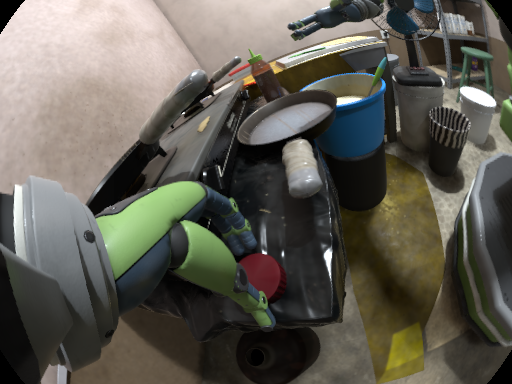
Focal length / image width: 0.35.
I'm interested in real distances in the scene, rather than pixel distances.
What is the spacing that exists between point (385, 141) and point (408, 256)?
2.234ft

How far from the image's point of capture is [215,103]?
489 millimetres

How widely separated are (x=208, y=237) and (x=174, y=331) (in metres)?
0.698

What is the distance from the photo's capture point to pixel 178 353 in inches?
17.49

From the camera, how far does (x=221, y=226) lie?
196 mm

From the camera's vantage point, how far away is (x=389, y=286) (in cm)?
43.4

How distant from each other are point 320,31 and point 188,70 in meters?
1.149

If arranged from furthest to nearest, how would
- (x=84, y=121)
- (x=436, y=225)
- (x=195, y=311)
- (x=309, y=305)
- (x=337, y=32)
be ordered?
(x=337, y=32) → (x=436, y=225) → (x=84, y=121) → (x=195, y=311) → (x=309, y=305)

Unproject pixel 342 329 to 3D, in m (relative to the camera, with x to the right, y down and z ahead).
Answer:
(0.282, 0.449, 0.424)

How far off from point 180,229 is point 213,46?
1.732m

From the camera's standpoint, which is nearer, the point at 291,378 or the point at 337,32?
the point at 291,378

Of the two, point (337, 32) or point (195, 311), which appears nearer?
point (195, 311)

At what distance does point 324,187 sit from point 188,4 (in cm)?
183.9

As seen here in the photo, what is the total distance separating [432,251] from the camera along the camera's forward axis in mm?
403

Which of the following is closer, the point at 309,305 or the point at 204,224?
the point at 309,305

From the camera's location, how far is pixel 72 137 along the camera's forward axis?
13.66 inches

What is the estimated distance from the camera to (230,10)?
0.945 meters

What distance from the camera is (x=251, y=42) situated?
45.98 inches

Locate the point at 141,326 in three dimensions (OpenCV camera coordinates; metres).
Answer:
(-0.371, 0.436, 0.388)

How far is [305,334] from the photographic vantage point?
361mm

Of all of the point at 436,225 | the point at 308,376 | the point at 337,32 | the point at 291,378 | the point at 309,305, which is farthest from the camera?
the point at 337,32

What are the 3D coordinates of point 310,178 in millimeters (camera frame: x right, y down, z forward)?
(53, -13, 169)

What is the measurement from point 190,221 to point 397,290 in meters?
0.672
